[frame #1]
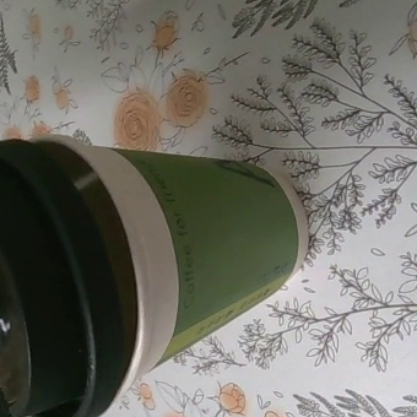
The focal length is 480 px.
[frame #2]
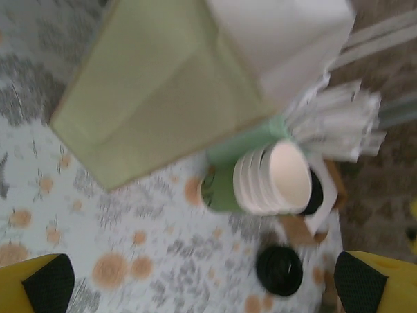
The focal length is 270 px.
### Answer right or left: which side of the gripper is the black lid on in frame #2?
Right.

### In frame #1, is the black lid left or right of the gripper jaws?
Left.

